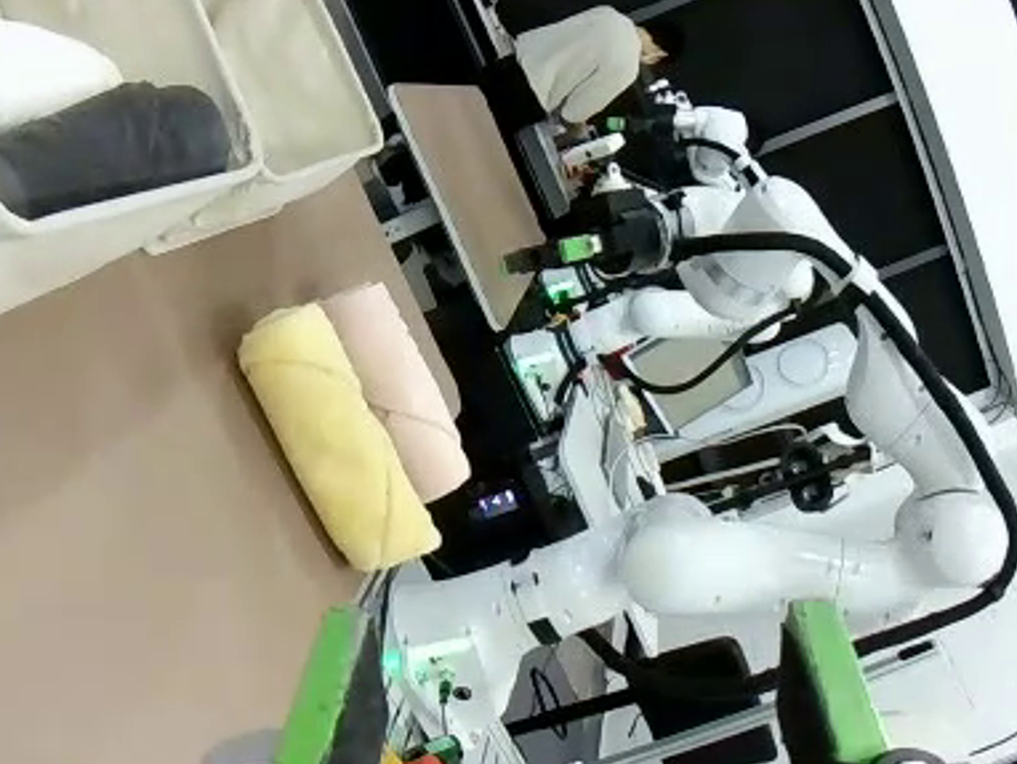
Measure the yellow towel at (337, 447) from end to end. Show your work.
Actual span ≈ 21.3 cm
Edges: (269, 315), (397, 564)
Apparent span = √((397 - 269)² + (564 - 315)²) = 280 px
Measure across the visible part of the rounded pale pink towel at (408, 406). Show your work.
Actual span ≈ 20.5 cm
Edges: (351, 292), (450, 490)
Apparent span = √((450 - 351)² + (490 - 292)²) = 221 px
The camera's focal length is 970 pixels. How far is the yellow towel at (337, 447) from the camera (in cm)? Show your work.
Distance from the camera = focal length · actual span / apparent span = 970 · 21.3 / 280 = 73.8 cm
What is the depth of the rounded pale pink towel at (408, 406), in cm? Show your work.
Distance from the camera = focal length · actual span / apparent span = 970 · 20.5 / 221 = 90.0 cm
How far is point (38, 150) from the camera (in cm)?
41.2
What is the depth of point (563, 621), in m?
1.07
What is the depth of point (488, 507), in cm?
274.1
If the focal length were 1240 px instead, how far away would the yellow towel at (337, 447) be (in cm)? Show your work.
Distance from the camera = focal length · actual span / apparent span = 1240 · 21.3 / 280 = 94.3 cm
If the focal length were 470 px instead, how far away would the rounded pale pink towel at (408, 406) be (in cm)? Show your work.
Distance from the camera = focal length · actual span / apparent span = 470 · 20.5 / 221 = 43.6 cm
